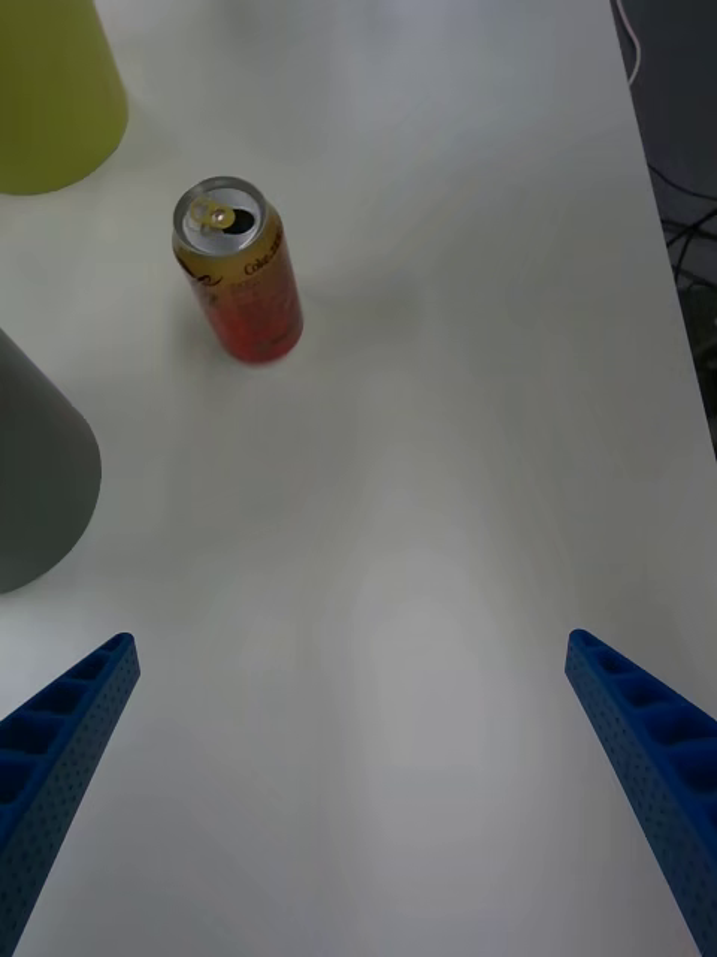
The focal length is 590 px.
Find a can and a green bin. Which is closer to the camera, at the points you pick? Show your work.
Can: pixel (241, 272), depth ≈ 33.0 cm
Green bin: pixel (54, 90), depth ≈ 41.7 cm
Comparison: 33.0 < 41.7
Closer to the camera: can
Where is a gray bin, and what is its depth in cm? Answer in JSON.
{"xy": [38, 480], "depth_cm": 33.9}
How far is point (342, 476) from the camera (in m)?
0.403
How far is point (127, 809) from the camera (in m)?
0.358
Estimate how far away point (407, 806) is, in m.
0.349
